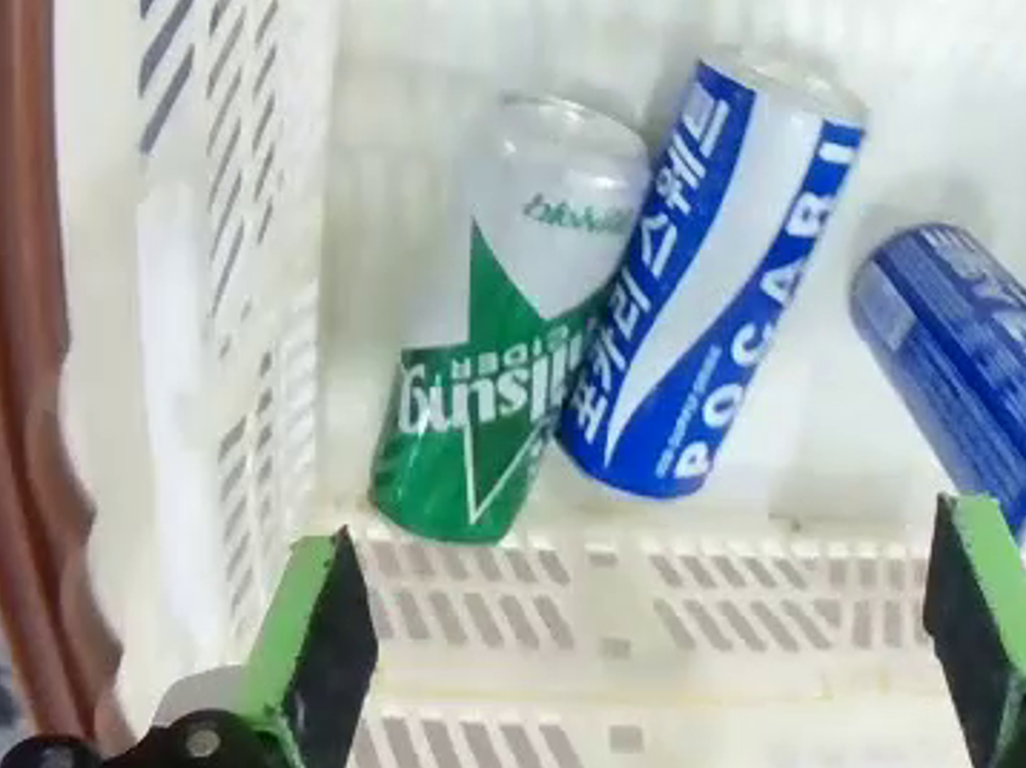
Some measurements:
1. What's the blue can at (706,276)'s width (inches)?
Around 1.9in.
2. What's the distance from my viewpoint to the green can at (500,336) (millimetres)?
Around 305mm.
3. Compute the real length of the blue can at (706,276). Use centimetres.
Around 13.3cm.
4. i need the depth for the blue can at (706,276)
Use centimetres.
Around 27.4cm.
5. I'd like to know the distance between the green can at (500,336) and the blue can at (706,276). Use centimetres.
Around 6.7cm.
